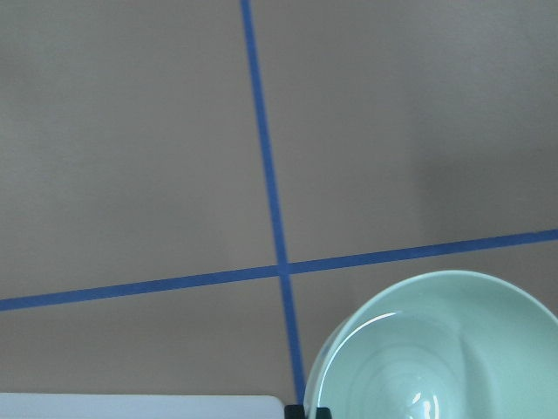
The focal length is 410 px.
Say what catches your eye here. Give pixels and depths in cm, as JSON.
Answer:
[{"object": "pale green bowl", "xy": [436, 349], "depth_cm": 22.2}]

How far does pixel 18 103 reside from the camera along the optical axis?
1.091ft

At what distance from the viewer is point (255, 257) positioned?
31.9 centimetres

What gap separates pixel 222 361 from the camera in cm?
31.1

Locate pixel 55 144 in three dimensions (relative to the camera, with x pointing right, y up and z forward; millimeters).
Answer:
(-182, 55, 329)

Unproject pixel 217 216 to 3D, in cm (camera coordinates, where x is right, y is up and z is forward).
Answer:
(-4.9, -0.4, 32.2)

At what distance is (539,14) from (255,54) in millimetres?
246

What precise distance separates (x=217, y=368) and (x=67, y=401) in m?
0.116

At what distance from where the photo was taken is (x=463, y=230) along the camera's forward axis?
12.79 inches

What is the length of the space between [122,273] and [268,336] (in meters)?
0.124

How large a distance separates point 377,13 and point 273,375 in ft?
1.006

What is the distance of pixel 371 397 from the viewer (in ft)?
0.740

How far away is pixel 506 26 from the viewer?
0.343 meters

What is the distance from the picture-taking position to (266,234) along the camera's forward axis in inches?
12.63

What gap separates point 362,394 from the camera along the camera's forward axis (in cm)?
22.7
